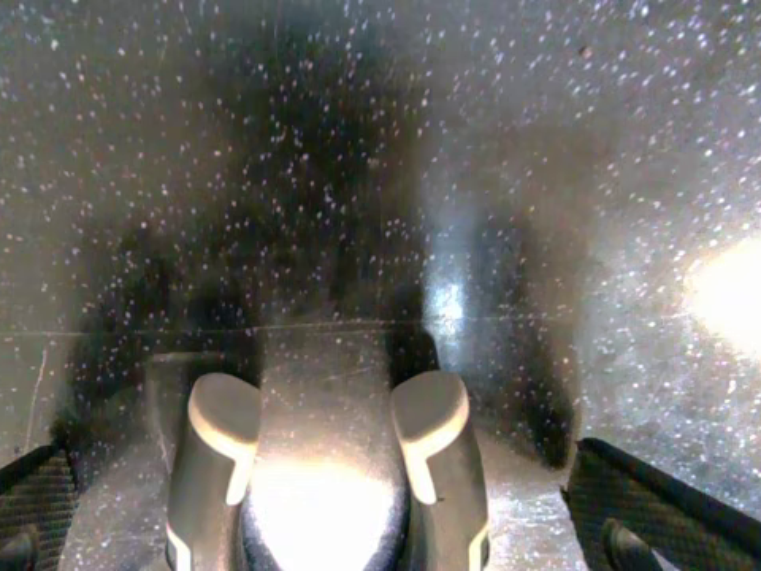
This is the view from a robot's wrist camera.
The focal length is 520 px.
**To push the thin scratch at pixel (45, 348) away from the white glare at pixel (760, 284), should I put my hand on the left or right side of the thin scratch, as seen from the camera?**
Right

**If the white glare should be pushed toward the thin scratch, do the fingers go on its left or right side in the camera image?**
Right

